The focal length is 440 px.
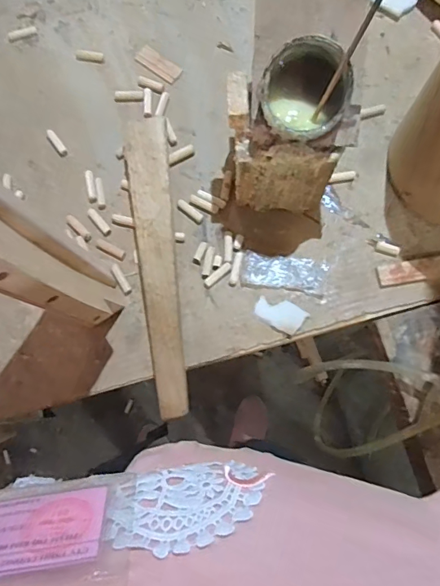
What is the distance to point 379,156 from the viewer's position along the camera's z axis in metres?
0.597

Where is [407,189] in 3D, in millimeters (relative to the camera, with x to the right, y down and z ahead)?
(232, -129, 551)

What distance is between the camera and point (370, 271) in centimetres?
55.7

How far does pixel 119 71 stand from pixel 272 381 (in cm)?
96.9

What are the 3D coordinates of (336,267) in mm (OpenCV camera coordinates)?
(148, -32, 562)

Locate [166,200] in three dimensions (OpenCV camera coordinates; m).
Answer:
(-0.066, -0.113, 0.545)

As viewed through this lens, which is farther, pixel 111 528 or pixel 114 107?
pixel 114 107

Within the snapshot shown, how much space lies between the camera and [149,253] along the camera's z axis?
0.536 m

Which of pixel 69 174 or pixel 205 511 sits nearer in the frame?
pixel 205 511

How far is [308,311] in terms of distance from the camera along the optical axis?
0.552 m

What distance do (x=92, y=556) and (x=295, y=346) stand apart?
1.140 metres

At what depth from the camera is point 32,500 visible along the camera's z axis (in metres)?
0.254

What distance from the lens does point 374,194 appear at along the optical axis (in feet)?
1.920

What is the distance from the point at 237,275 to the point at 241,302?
0.114ft

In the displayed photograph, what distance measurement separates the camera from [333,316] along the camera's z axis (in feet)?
1.801

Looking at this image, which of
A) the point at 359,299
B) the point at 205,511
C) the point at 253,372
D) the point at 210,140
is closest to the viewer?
the point at 205,511

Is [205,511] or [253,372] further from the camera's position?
[253,372]

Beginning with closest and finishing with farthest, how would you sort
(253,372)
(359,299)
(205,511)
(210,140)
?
(205,511) < (359,299) < (210,140) < (253,372)

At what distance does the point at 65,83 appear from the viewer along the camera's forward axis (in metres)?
0.629

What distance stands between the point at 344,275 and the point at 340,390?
80.5 cm

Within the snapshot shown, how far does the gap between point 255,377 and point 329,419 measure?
0.244 metres

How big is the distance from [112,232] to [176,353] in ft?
0.611

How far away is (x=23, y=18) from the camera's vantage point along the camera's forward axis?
657 millimetres
